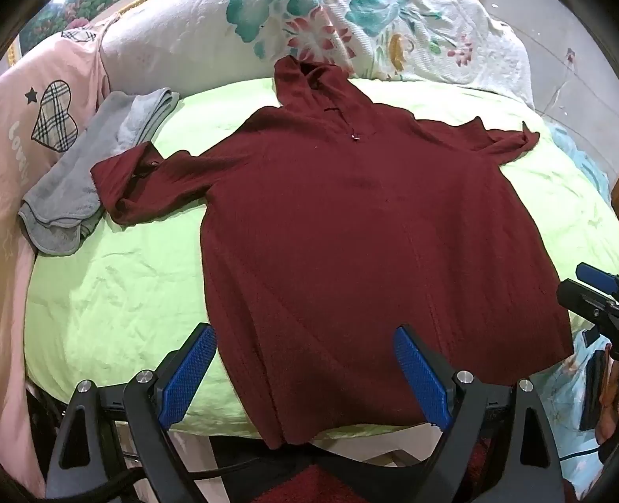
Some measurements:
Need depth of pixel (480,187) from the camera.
About 0.281 metres from the camera.
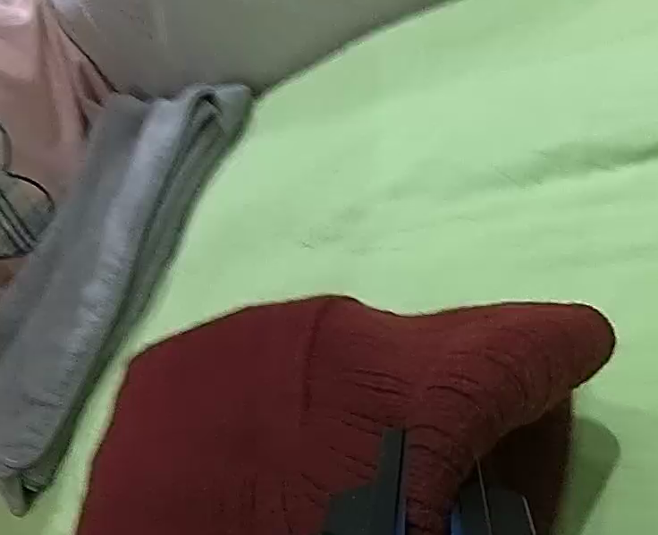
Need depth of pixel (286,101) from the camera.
About 0.524 metres from the camera.
